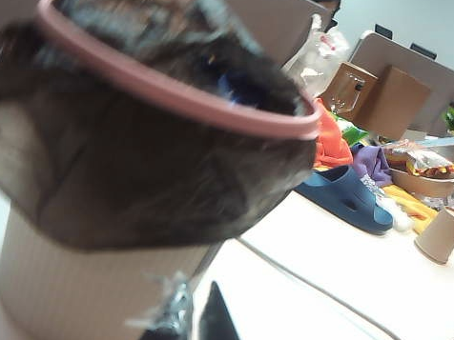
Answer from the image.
Q1. How far does the arm still need to advance before the fingertips are even with the black garbage bag @ [108, 170]?
A1. 16.4 cm

Q2. How far left/right must the TCP travel to sit in line with the black garbage bag @ [108, 170]?
A2. 7.7 cm to the left

